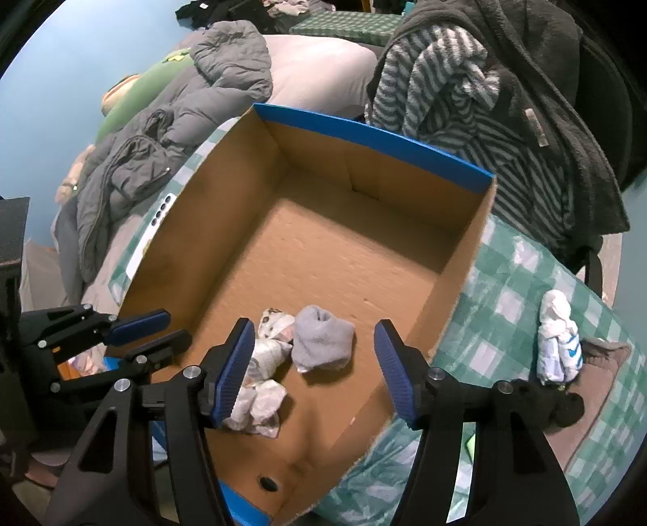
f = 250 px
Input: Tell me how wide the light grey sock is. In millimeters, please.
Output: 47 mm
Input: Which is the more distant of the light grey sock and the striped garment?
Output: The striped garment
